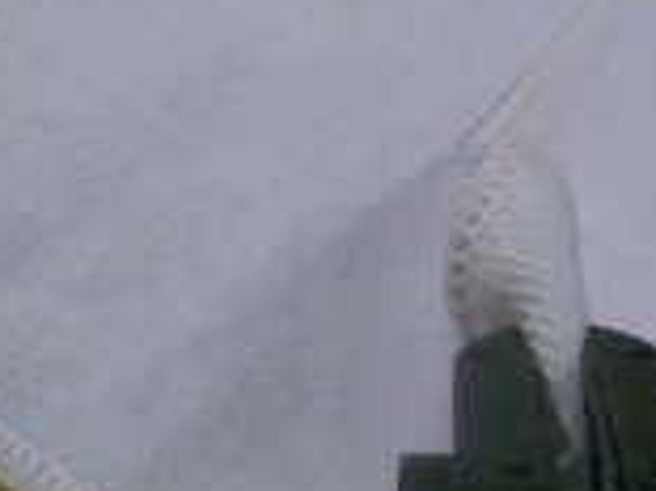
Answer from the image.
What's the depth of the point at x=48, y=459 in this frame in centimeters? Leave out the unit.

14.9

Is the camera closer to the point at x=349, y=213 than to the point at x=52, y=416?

no

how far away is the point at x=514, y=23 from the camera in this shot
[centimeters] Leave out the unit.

25.9

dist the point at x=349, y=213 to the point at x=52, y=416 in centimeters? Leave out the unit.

7.4

